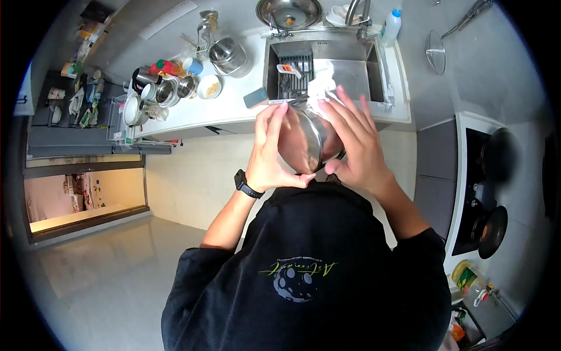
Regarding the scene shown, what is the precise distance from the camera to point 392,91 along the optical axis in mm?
642

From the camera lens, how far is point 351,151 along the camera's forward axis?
24.5cm

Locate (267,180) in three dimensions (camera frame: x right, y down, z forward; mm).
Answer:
(-25, 6, 323)

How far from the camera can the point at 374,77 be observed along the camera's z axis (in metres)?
0.822

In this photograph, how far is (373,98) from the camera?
0.843 metres

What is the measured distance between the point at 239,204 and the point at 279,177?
0.107 m

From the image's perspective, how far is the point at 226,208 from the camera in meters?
0.371

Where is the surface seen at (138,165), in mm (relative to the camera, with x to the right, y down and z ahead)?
(-1939, -157, 1876)

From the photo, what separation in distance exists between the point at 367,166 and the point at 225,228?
0.975ft

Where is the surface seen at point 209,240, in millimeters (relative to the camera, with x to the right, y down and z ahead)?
(-163, 145, 367)

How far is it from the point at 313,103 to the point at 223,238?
1.042 feet

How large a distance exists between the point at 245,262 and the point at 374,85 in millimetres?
1045

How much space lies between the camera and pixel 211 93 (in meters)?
0.802

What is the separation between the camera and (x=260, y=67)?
2.548ft

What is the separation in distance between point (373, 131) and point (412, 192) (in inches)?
57.16

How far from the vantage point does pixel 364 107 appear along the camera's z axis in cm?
26.0

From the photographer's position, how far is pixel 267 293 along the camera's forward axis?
8.11 inches
